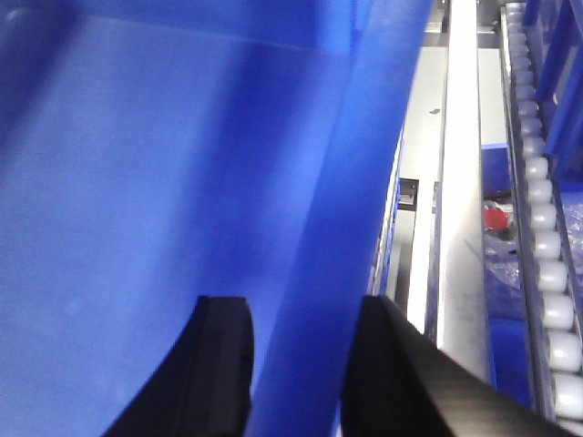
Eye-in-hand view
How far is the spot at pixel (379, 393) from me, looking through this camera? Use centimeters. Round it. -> 8
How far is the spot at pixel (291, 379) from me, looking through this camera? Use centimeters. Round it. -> 10
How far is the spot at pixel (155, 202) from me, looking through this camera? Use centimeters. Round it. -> 28
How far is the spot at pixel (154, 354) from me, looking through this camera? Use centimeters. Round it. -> 25
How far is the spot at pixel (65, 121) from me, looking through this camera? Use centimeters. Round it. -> 31
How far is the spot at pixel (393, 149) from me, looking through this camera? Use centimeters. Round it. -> 14
